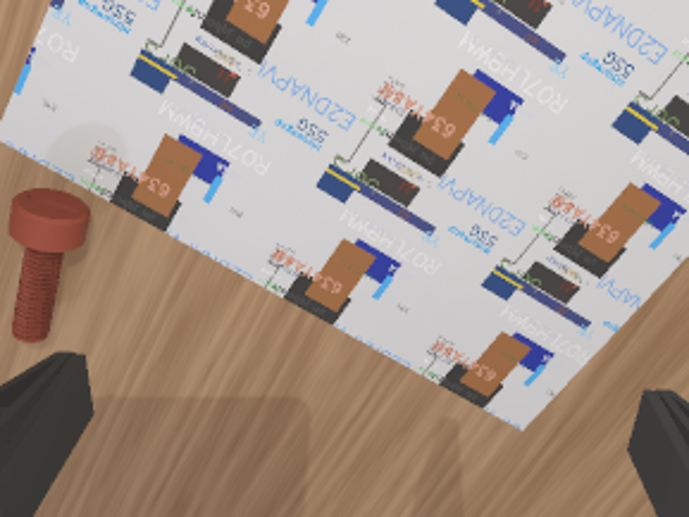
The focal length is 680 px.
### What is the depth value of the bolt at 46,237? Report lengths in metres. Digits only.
0.206

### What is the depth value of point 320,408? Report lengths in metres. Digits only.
0.258

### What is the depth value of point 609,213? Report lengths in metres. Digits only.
0.220

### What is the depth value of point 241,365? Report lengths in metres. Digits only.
0.251

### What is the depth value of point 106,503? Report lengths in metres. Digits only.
0.283

